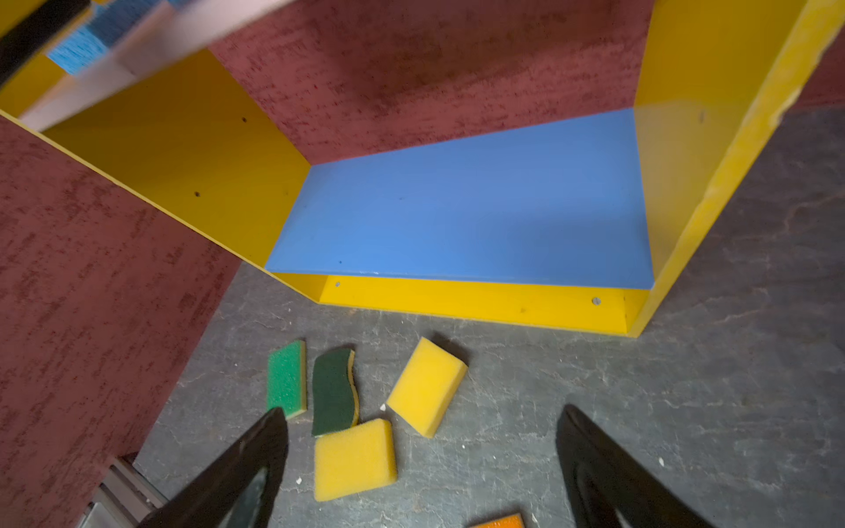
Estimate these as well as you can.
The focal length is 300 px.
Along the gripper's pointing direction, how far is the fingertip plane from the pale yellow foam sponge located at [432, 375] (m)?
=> 0.229m or so.
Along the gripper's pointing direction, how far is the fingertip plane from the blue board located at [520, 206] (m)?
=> 0.255m or so.
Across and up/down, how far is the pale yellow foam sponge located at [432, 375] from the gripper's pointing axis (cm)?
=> Move the gripper 1.9cm right and 22.0cm down.
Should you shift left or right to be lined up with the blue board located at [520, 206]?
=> I'd say right.
